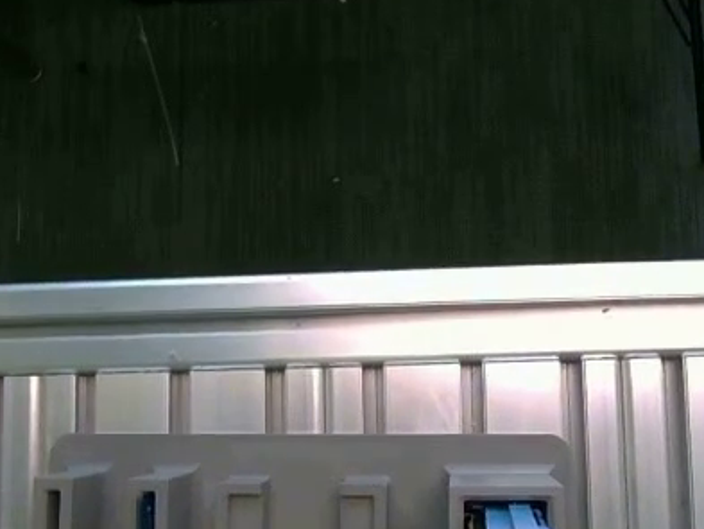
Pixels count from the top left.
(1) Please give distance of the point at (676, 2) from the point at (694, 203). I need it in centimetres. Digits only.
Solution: 30.2
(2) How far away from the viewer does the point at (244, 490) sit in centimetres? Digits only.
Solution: 26.4
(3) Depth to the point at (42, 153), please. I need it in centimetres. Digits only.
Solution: 116.8
